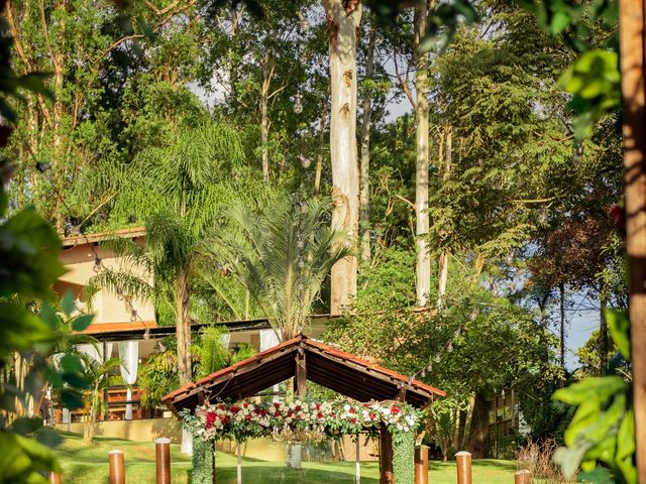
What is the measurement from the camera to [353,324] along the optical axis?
72.8 ft

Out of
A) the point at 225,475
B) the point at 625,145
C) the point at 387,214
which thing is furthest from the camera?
the point at 387,214

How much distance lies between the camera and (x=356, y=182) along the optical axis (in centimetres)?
2588

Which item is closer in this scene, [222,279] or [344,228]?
[344,228]

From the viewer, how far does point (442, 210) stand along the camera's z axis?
24734mm

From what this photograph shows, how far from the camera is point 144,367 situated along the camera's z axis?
82.8ft

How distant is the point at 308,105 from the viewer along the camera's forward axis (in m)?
38.2

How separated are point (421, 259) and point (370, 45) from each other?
10.0 meters

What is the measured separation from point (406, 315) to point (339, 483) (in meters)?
4.38

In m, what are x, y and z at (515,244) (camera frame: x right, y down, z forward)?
(4.30, 0.06, 24.67)

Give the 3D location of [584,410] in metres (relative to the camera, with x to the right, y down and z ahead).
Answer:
(0.45, 0.29, 1.88)

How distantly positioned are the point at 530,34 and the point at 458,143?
12793 mm

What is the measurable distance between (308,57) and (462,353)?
18.5m

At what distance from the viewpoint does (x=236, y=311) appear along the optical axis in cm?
3005

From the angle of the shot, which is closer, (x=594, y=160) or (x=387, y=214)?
(x=594, y=160)

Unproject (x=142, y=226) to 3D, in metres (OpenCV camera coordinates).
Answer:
(-3.95, -0.34, 24.19)

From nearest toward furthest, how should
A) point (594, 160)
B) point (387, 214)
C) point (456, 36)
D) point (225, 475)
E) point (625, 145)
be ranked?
point (625, 145), point (225, 475), point (594, 160), point (456, 36), point (387, 214)

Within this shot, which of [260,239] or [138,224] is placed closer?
[260,239]

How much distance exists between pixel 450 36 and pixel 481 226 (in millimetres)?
23030

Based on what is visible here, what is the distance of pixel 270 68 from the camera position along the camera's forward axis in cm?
3716

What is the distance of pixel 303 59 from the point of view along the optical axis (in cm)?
3784

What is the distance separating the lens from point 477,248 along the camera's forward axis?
81.3 feet

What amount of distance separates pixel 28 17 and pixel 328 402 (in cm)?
2271
